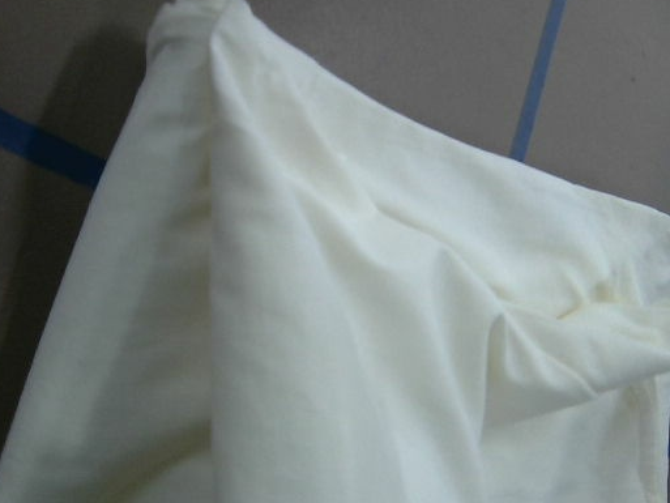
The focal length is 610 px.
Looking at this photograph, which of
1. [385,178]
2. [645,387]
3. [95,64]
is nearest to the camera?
[95,64]

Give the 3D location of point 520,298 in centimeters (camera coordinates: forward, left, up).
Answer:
(26.2, -7.9, -2.0)

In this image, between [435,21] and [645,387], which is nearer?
[435,21]

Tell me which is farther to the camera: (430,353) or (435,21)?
(435,21)

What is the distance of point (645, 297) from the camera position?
0.323 m

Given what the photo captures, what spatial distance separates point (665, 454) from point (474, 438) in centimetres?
17.8

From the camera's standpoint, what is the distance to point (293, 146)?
19.6cm

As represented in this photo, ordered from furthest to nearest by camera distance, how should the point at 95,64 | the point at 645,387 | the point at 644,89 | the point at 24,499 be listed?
1. the point at 644,89
2. the point at 645,387
3. the point at 95,64
4. the point at 24,499

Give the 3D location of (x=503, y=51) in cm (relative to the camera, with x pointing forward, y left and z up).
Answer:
(28.2, -7.7, 9.1)

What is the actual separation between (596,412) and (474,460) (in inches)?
4.60

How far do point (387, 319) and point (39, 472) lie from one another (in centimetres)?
10.8

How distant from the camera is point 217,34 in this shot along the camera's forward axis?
188mm

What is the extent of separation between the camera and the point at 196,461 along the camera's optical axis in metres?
0.173

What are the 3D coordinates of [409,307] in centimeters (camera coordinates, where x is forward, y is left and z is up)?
(19.8, -2.4, -1.8)

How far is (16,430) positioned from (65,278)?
4.2 centimetres

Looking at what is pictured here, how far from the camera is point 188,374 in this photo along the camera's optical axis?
17.5 centimetres

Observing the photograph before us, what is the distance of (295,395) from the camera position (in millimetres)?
157

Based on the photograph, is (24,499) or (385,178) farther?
(385,178)

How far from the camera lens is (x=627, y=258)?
1.028 feet

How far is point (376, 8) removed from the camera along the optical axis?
0.789 ft

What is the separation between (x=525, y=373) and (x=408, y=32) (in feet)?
0.472

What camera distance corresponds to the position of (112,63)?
0.591 ft

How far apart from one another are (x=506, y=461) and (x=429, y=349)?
88mm
